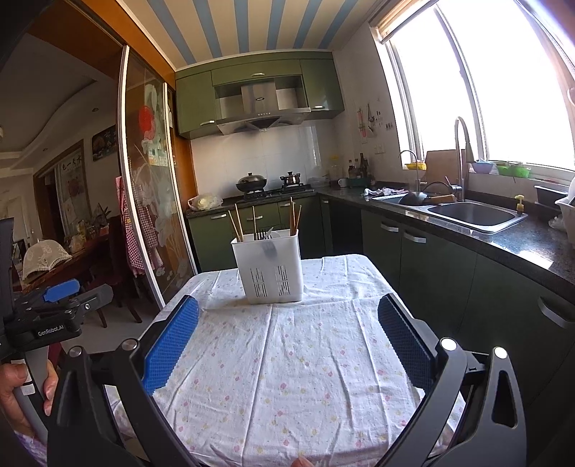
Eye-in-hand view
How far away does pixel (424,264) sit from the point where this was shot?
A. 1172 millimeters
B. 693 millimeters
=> B
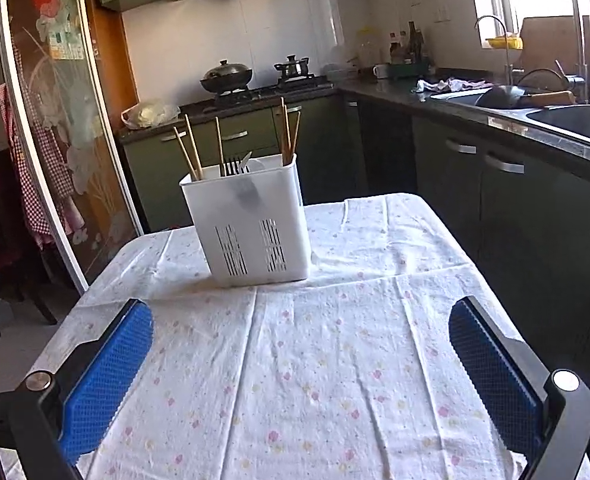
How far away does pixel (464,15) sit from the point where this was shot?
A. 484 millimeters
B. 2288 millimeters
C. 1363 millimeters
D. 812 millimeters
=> C
